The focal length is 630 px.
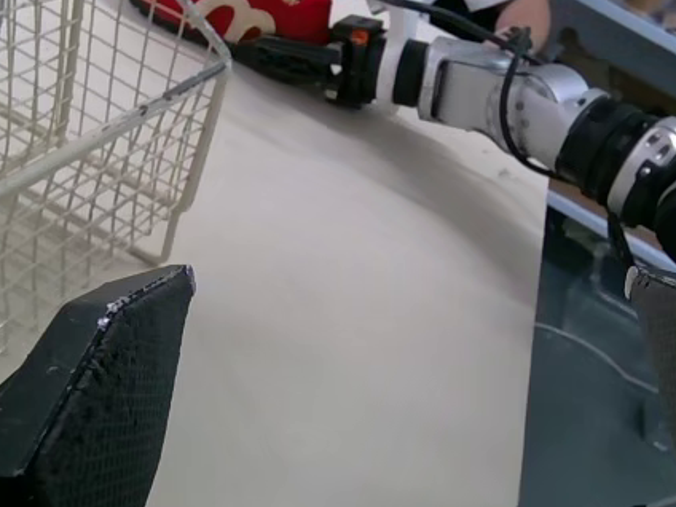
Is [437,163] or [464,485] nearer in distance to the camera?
[464,485]

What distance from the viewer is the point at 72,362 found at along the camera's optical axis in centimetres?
6.7

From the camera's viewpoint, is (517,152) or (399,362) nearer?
(399,362)

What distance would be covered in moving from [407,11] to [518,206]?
0.547ft

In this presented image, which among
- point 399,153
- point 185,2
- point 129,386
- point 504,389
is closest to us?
point 129,386

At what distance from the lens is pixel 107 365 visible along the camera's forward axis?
2.76 inches

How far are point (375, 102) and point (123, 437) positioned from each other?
0.464m

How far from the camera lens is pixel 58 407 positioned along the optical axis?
0.062m

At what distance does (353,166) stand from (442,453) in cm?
21.4

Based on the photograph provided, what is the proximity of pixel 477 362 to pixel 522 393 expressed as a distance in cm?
2.8

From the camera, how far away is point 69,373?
0.066 meters

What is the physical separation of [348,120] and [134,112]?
0.941ft

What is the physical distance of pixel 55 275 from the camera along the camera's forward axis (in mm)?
268

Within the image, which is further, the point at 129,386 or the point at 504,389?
the point at 504,389

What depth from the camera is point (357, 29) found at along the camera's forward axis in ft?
1.453

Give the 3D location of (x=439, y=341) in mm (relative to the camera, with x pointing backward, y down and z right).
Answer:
(-331, 46, 54)

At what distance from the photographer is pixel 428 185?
0.447 m

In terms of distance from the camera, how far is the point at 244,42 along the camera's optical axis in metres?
0.457

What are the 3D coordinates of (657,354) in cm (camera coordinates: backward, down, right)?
(-9.4, 1.5, 4.9)

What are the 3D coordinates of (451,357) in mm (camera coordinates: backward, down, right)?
(-326, 54, 60)

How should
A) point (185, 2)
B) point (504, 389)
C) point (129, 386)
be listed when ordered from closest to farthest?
point (129, 386)
point (185, 2)
point (504, 389)

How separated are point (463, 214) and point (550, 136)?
3.08 inches

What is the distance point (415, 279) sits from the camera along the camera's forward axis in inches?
14.25
